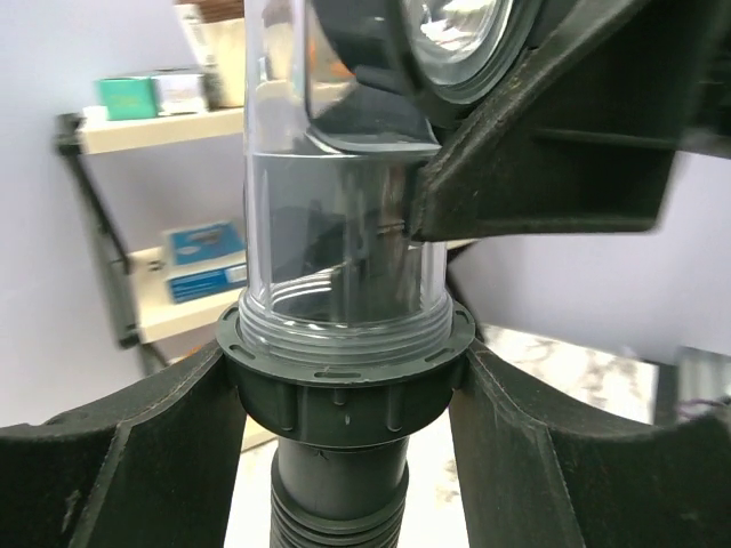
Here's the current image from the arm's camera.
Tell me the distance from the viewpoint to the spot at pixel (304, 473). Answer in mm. Around 119 mm.
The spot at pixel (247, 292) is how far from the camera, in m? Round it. The spot at pixel (247, 292) sits about 0.11 m away.
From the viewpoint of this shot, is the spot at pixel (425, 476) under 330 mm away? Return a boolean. false
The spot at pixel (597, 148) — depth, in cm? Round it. Depth: 12 cm.
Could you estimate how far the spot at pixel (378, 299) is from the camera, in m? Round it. 0.10 m from the camera.
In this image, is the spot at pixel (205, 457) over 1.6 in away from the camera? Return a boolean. true
